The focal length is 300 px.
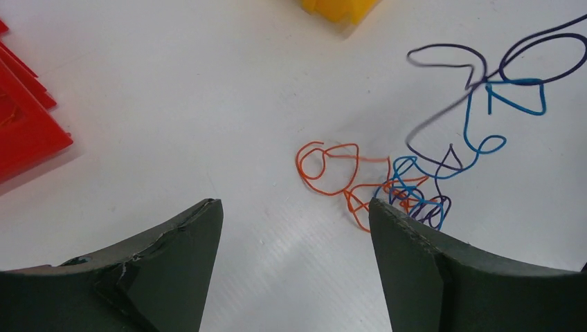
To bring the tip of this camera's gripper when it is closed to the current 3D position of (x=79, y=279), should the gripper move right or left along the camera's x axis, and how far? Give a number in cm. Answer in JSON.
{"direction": "left", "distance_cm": 3.8}

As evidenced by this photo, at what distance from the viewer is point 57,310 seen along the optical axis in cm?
5.3

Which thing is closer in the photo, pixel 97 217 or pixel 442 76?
pixel 97 217

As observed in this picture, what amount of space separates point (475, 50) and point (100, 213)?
0.427 metres

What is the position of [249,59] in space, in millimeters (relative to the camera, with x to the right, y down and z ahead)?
(-46, -112, 301)

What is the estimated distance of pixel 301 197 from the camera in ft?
0.866

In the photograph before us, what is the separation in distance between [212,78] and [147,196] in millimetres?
126

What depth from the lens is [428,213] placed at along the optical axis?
276 mm

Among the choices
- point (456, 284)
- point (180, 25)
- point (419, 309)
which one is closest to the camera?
point (456, 284)

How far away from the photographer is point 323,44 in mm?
321

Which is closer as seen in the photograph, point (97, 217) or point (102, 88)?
point (97, 217)

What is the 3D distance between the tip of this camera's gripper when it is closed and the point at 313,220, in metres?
0.114

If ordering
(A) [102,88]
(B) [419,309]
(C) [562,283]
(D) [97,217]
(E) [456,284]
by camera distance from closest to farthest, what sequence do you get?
1. (C) [562,283]
2. (E) [456,284]
3. (B) [419,309]
4. (D) [97,217]
5. (A) [102,88]

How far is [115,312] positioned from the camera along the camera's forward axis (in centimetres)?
6.5

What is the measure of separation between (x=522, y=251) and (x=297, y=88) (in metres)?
0.268

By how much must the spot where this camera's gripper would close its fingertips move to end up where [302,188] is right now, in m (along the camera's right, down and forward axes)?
(0.008, -0.001, 0.118)

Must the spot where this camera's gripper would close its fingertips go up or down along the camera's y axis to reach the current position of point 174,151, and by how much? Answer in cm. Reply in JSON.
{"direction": "up", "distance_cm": 3.4}

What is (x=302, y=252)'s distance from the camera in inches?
9.82

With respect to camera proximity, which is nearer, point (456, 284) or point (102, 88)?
point (456, 284)

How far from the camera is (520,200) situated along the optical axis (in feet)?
0.964

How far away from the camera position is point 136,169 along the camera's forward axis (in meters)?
0.251

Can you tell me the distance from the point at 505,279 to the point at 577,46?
49.7 centimetres

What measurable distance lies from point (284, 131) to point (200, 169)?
3.32 inches

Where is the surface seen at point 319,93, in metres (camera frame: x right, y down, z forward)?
(0.024, -0.077, 0.301)

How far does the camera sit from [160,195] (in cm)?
24.7

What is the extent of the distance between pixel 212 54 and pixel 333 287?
0.807 ft

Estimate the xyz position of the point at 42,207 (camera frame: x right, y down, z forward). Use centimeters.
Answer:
(-19.8, 3.0, 23.0)
